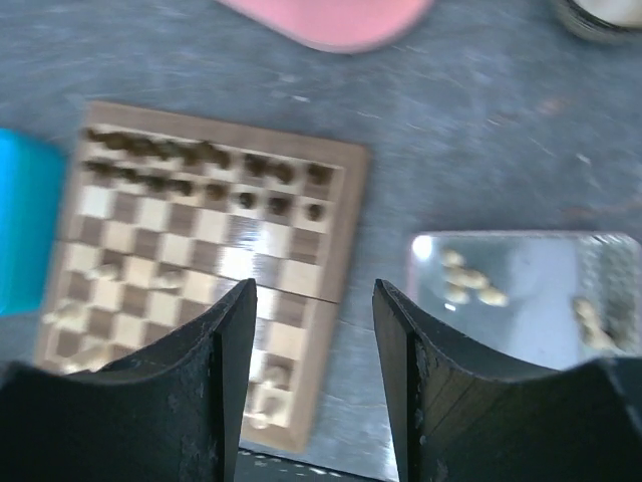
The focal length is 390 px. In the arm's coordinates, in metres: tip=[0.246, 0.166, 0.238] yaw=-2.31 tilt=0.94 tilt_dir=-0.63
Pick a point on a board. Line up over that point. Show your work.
Board: at (186, 206)
Going straight down, the gripper lands at: (352, 271)
Offset right in the image: about -0.155 m
Offset up in the image: about 0.064 m
Image right, in the arm's axes = (cos(yaw), sin(yaw)) = (cos(-2.31), sin(-2.31)) = (-0.674, -0.739)
Image up, in the arm's axes = (-sin(yaw), cos(yaw)) = (0.739, -0.674)
Move = offset right * image right + offset up * image up = -0.155 * (-0.674, -0.739) + 0.064 * (0.739, -0.674) = (0.152, 0.071) m
Goal = tip + move = (0.246, 0.166) + (0.152, 0.071) = (0.398, 0.237) m
Length of the move = sqrt(0.152^2 + 0.071^2) = 0.168 m
Lined up already (within 0.02 m)? 0.168 >= 0.02, so no
